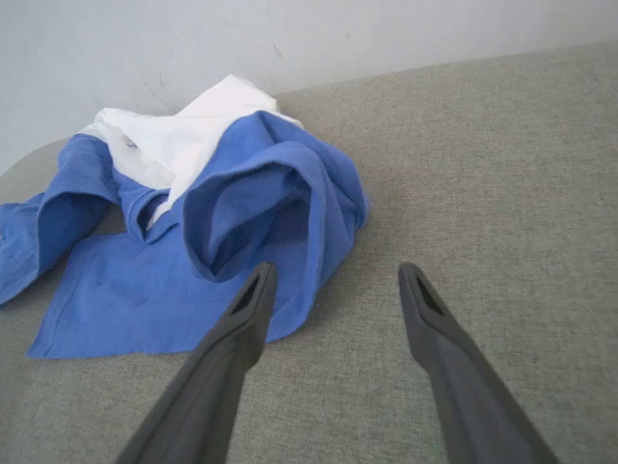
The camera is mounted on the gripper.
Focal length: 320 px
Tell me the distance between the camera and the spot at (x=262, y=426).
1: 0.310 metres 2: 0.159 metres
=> 2
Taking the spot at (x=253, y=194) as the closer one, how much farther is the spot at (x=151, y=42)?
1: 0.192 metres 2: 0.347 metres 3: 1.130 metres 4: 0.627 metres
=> 2
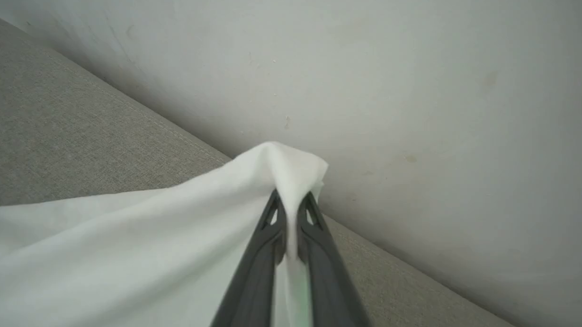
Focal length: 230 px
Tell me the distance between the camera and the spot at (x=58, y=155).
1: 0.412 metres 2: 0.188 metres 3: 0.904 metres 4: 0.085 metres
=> 2
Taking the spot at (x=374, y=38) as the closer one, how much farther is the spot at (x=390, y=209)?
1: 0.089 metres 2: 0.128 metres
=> 2
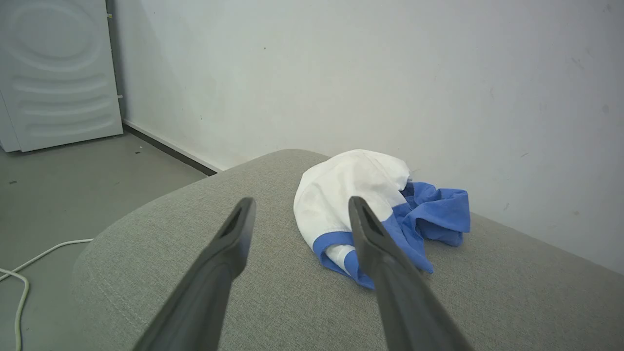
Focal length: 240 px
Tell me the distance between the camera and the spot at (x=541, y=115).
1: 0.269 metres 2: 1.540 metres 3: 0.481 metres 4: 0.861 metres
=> 3
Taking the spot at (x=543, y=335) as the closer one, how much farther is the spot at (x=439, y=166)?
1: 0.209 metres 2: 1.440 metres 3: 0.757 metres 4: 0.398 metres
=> 4
